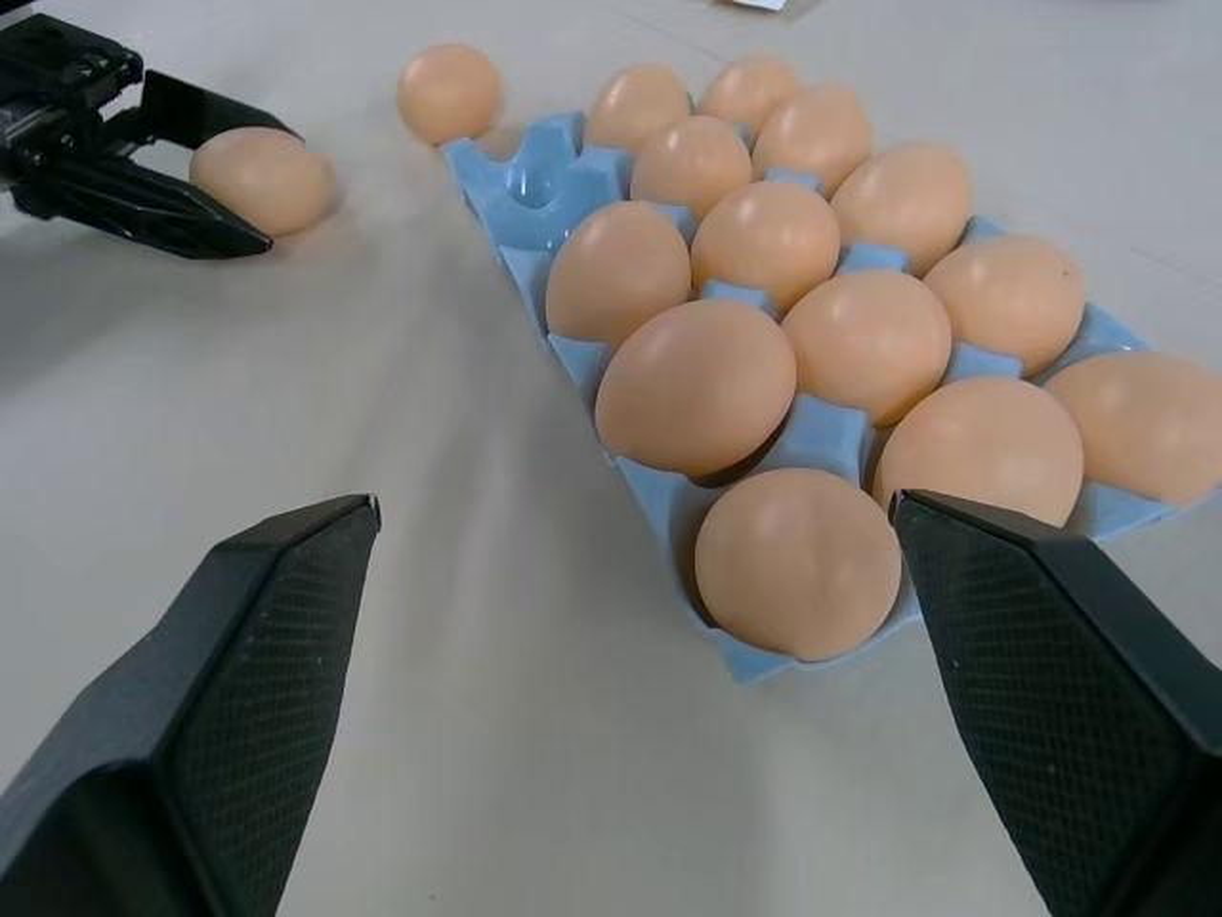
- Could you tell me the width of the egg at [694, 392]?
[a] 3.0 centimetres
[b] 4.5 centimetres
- b
